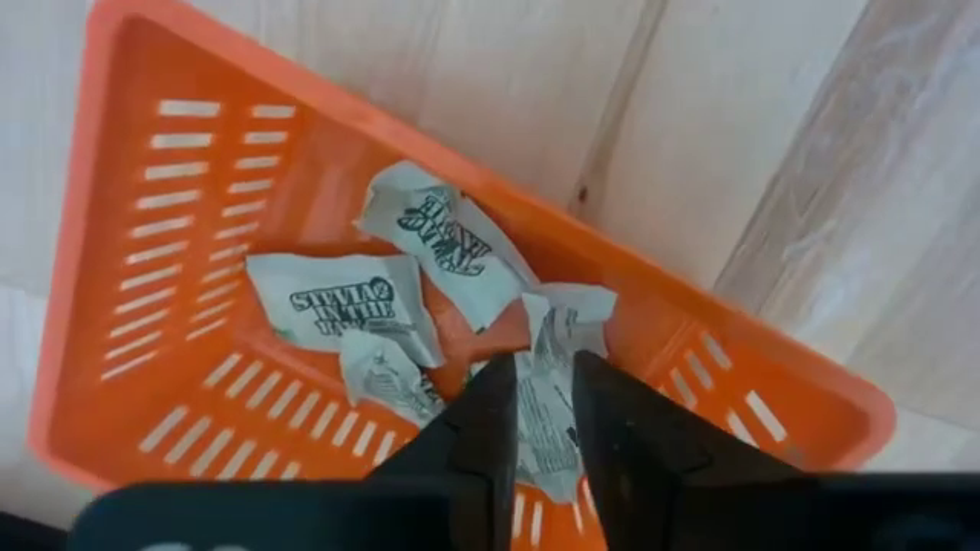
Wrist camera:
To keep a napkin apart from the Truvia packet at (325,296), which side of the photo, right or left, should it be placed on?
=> Right.
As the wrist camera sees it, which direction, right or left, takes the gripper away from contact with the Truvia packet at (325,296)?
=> Right.
